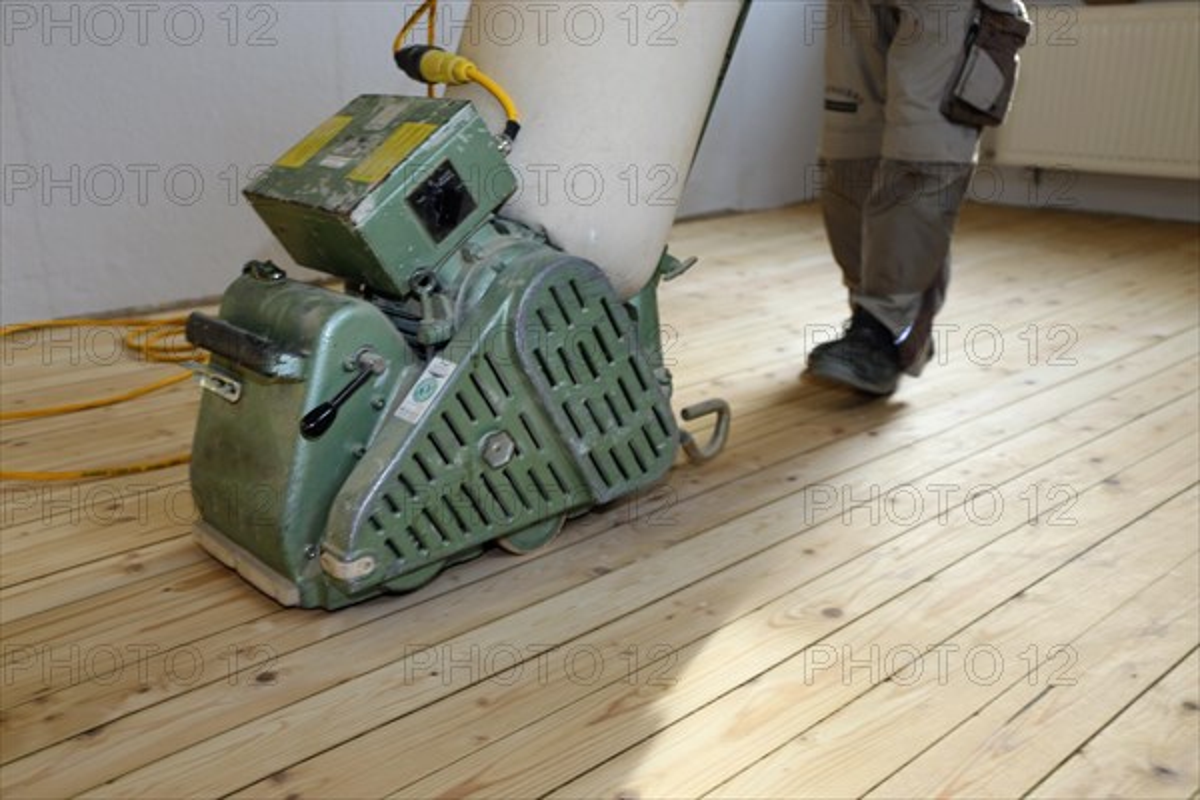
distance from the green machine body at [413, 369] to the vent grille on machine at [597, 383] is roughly 0.23 meters
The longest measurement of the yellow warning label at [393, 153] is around 0.11 meters.
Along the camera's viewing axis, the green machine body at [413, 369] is 1.98 meters out.
